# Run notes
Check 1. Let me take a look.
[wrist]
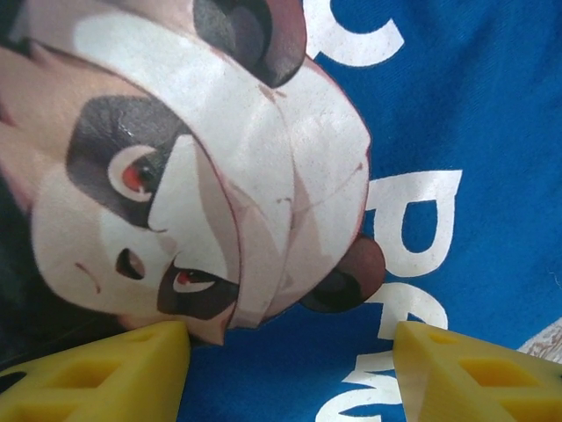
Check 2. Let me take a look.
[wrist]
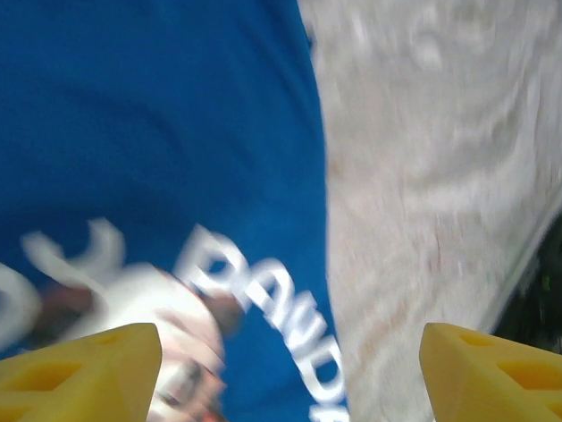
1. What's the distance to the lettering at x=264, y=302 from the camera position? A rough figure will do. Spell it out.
Eighteen centimetres
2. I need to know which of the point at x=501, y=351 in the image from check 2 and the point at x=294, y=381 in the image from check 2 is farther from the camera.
The point at x=294, y=381 in the image from check 2
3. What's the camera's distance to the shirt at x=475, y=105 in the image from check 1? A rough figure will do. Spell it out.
Nine centimetres
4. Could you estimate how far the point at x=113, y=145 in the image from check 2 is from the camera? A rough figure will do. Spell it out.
Sixteen centimetres
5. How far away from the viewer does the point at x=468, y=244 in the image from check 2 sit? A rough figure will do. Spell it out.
Twenty-eight centimetres
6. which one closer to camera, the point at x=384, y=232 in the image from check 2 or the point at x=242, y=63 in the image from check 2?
The point at x=242, y=63 in the image from check 2
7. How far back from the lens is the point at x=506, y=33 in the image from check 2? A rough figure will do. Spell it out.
Thirty-three centimetres
